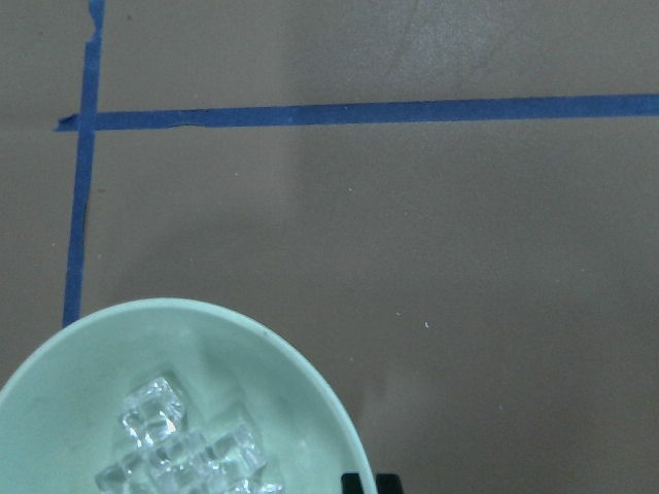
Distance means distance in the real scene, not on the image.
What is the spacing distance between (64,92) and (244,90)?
0.342ft

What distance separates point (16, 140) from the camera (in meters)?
0.26

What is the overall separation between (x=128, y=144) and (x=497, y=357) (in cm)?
21.3

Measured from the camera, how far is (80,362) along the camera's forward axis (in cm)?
18.6

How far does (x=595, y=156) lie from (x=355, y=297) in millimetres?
126

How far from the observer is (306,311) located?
0.753 feet

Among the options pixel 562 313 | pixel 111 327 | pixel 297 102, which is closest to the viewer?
pixel 111 327

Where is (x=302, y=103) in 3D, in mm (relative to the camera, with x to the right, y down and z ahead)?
(-14, -71, 238)

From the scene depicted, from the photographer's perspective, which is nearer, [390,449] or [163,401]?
[163,401]

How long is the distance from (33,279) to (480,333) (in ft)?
0.76

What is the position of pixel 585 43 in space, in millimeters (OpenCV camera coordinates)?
(117, -93, 218)

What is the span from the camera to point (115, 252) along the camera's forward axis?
0.816ft

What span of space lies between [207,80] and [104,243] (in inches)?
3.97

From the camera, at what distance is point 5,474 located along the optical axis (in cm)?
18.0

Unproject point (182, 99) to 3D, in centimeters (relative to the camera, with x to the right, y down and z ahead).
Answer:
(-7.7, -7.7, 24.9)

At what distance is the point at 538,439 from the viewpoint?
0.682 feet

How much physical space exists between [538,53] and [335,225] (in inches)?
4.88

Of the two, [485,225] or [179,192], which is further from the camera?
[179,192]

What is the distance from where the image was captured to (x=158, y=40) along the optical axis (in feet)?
0.83

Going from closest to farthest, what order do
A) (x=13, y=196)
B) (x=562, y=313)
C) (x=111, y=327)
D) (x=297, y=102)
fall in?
1. (x=111, y=327)
2. (x=562, y=313)
3. (x=297, y=102)
4. (x=13, y=196)

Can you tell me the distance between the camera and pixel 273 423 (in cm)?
19.9

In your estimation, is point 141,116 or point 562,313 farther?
point 141,116

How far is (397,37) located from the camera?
23.2cm
